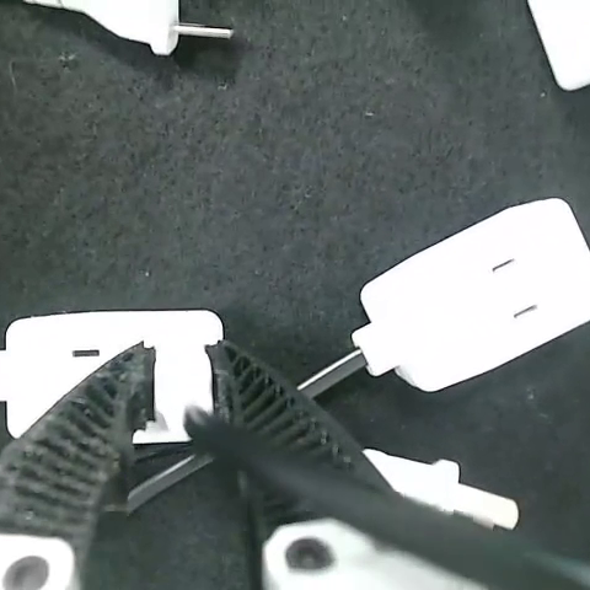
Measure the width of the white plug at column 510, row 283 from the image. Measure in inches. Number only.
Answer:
1.2
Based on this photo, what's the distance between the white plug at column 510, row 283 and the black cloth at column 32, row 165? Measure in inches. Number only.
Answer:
4.5
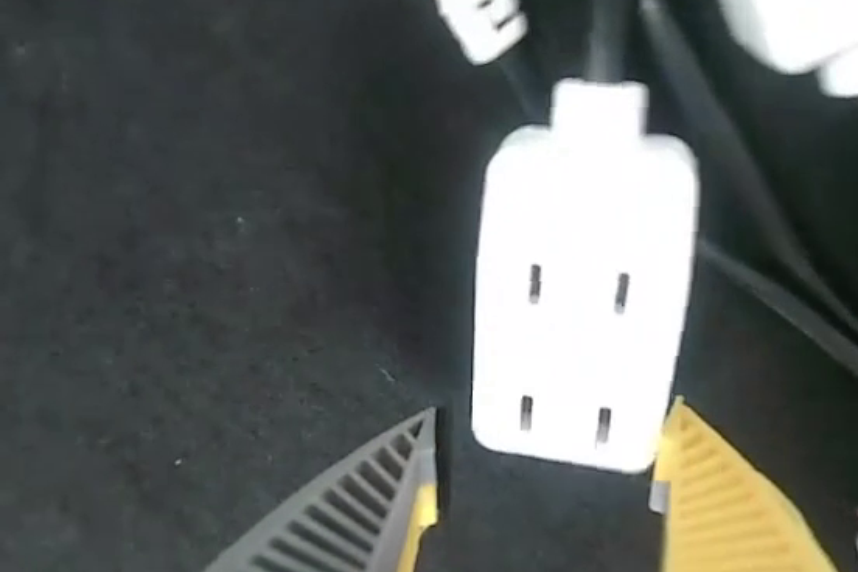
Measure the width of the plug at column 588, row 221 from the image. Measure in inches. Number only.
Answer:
1.2
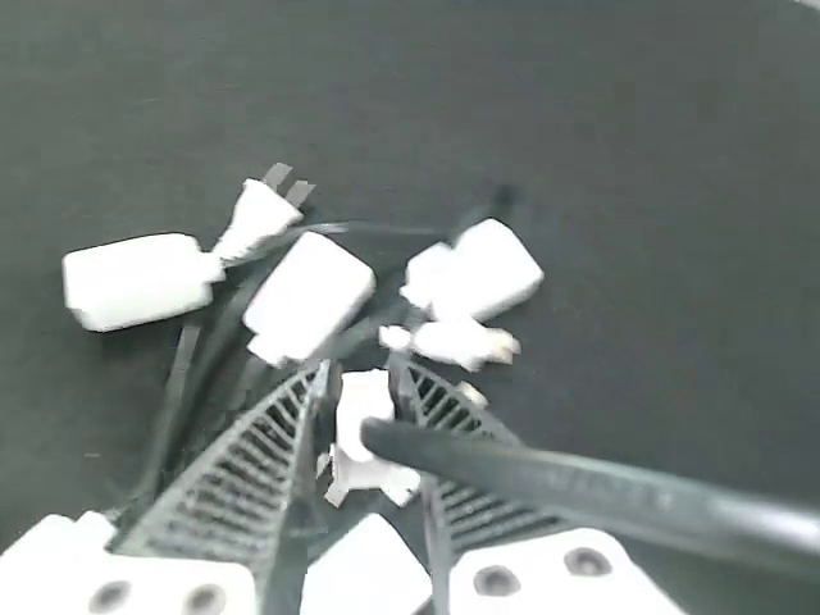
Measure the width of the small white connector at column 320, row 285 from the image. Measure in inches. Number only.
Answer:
1.4
